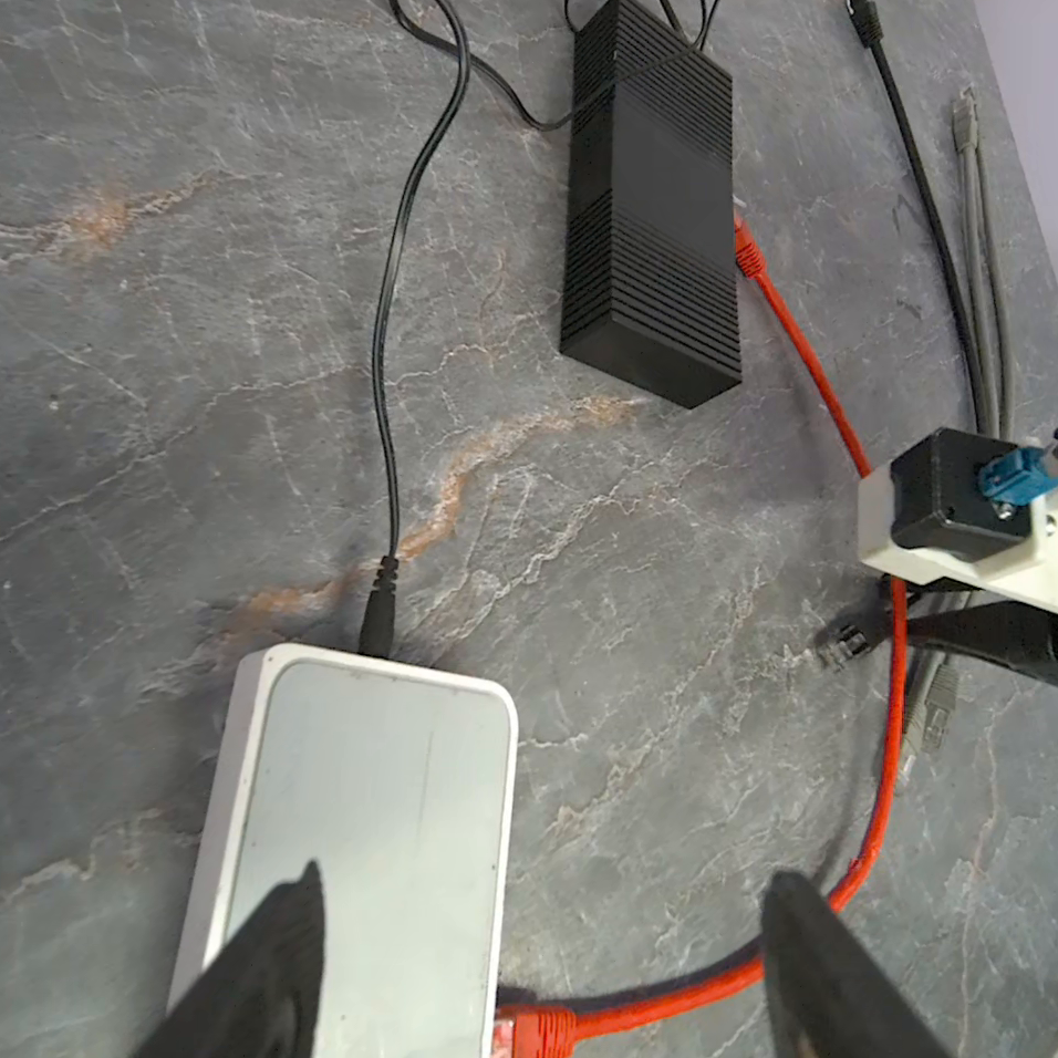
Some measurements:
> Picture-wise, is the black ribbed box @ (649, 236) up or down from the black plug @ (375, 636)?
up
> in this photo, which way does the black ribbed box @ (649, 236) have to slide to end up at the black plug: right or left?
left
